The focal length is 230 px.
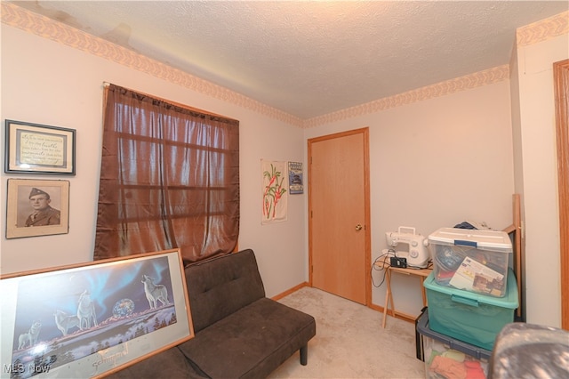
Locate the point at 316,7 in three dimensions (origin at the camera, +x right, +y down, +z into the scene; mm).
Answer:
(186, -1069, 1342)

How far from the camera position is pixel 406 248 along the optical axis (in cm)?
239

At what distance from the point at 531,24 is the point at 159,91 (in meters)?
2.71

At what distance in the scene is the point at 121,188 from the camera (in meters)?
1.66

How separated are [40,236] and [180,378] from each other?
46.9 inches

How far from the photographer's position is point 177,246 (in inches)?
76.1

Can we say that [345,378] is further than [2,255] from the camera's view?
Yes

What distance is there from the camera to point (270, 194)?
2.90 m

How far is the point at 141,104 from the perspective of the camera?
1771 millimetres

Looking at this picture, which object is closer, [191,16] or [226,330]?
[191,16]

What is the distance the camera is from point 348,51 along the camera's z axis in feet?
5.81

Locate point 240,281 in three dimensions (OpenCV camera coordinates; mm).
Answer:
(-414, 865, 2145)

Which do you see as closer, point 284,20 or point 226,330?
point 284,20

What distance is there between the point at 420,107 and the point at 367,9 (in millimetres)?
1486

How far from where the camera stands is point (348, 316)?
8.60 ft

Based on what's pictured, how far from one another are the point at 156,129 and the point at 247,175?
1046 millimetres

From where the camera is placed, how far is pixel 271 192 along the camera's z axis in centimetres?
291

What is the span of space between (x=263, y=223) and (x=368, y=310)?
164 centimetres

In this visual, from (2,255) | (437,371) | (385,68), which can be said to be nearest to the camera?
(2,255)

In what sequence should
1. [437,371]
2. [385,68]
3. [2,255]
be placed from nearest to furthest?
1. [2,255]
2. [437,371]
3. [385,68]

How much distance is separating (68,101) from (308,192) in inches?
106

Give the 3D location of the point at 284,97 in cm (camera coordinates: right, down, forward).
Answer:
(1, -107, 265)

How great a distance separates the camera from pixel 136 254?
163 cm
